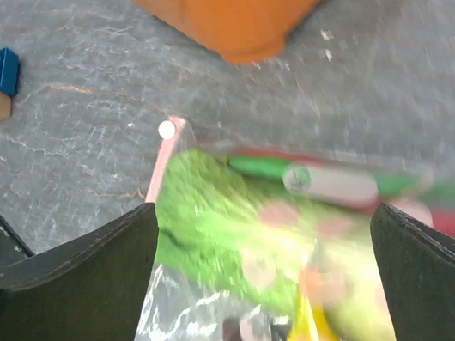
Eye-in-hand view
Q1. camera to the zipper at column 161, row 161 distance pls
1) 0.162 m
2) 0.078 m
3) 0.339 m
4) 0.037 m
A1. 3

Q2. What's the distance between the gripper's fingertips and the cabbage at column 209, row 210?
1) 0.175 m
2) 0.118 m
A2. 2

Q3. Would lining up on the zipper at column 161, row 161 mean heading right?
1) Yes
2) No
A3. 2

